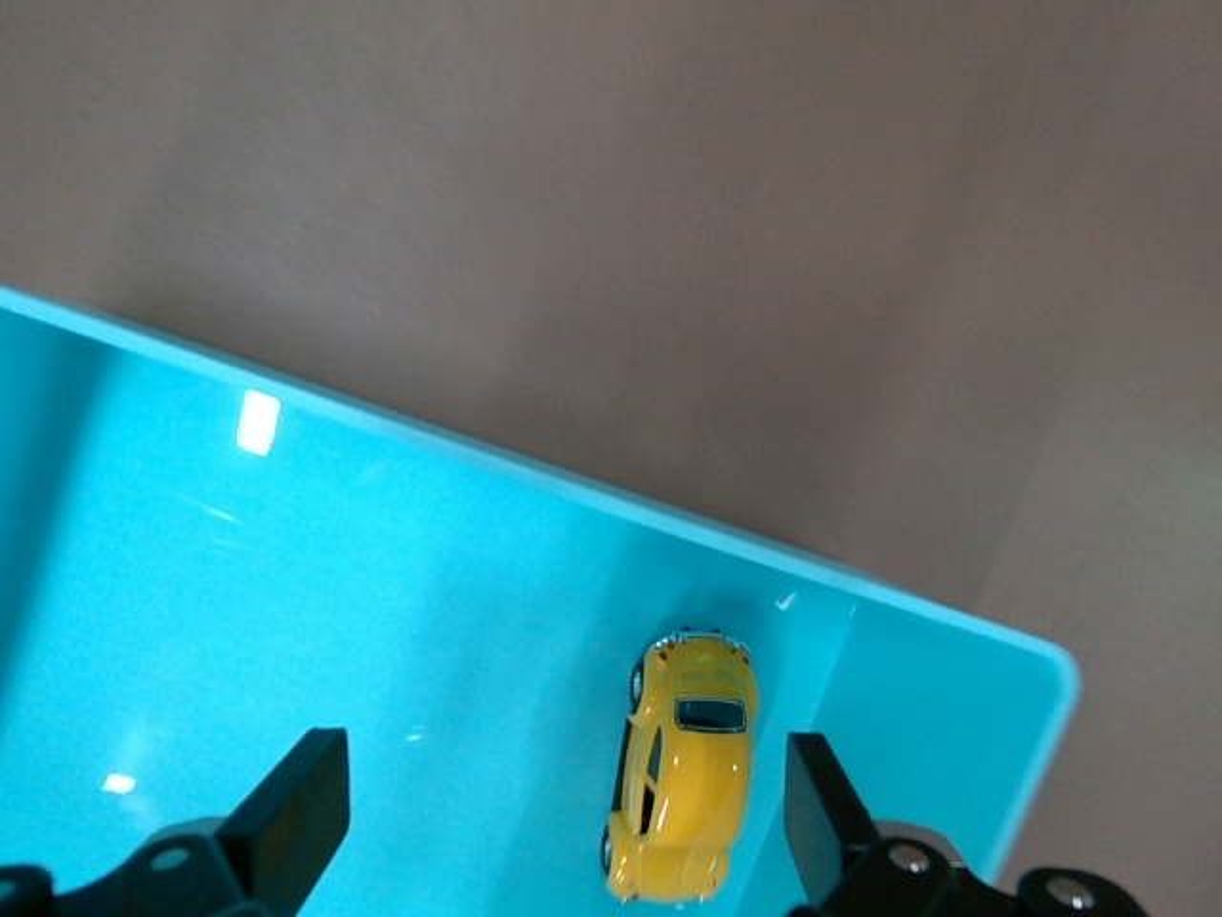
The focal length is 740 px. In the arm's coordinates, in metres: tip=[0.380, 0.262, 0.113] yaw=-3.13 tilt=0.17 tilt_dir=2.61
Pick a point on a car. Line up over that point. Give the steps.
Car: at (673, 830)
Going straight down, the gripper lands at: (544, 586)
Error right in the picture ≈ 0.035 m
Error up in the picture ≈ -0.066 m
Picture right, in the arm's axes = (cos(yaw), sin(yaw)) = (cos(-3.13), sin(-3.13)) = (-1.000, -0.012)
Picture up, in the arm's axes = (-sin(yaw), cos(yaw)) = (0.012, -1.000)
Move = error right * picture right + error up * picture up = 0.035 * (-1.000, -0.012) + (-0.066) * (0.012, -1.000) = (-0.036, 0.066) m
New position = tip + move = (0.380, 0.262) + (-0.036, 0.066) = (0.344, 0.328) m
Length of the move = sqrt((-0.036)^2 + 0.066^2) = 0.075 m
Already lined up (within 0.02 m)? 0.075 >= 0.02, so no
